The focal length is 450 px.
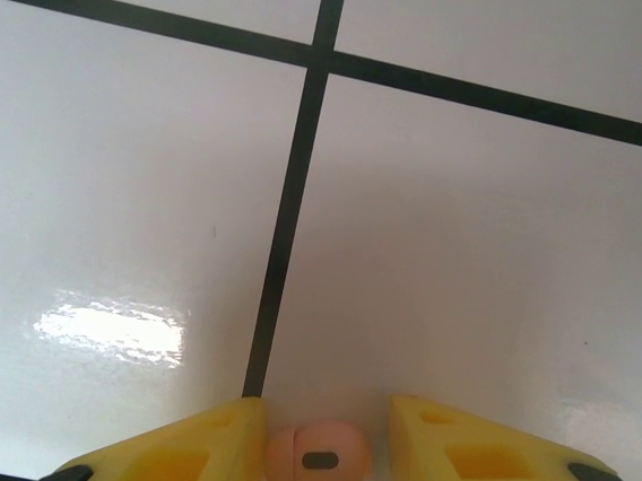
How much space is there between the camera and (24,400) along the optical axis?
9.2 cm

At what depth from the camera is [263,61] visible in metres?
0.08

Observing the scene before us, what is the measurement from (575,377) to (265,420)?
0.213 ft

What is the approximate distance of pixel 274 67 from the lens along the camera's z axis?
8.1 centimetres

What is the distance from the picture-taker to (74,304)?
3.48 inches

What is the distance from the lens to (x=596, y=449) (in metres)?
0.10

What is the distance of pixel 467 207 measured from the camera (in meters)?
0.09

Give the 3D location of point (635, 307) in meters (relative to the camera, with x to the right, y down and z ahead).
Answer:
(0.064, 0.014, 0.089)

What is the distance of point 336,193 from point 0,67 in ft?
0.21

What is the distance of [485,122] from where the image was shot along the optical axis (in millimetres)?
83

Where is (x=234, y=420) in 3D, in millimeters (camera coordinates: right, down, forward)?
(-15, 32, 77)

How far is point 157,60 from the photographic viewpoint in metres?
0.08

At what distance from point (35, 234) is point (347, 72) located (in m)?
0.07

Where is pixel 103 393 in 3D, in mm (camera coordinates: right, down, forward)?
(-46, 32, 92)

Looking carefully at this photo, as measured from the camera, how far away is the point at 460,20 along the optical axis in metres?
0.08

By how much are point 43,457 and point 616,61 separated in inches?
5.50

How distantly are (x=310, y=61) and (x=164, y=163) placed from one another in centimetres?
3.3

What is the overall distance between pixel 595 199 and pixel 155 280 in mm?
87
